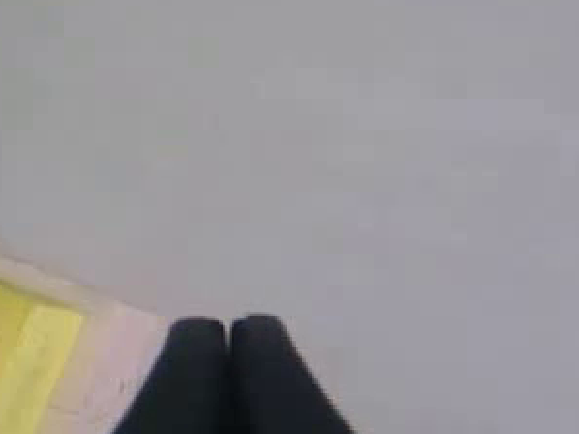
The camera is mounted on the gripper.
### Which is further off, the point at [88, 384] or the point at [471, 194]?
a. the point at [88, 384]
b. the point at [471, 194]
b

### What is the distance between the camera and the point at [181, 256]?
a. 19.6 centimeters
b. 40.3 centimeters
b

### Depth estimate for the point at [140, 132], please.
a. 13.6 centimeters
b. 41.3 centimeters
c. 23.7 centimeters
b

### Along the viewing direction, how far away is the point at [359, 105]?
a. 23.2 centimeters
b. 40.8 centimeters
b

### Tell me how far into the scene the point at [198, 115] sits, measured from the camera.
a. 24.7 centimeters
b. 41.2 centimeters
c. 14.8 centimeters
b

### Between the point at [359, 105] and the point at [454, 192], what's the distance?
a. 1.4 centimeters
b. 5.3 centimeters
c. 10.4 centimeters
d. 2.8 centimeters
b

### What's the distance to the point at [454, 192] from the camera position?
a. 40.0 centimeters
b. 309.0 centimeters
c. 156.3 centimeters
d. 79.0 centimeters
a

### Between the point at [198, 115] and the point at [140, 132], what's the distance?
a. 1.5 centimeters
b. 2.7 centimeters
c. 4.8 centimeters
b

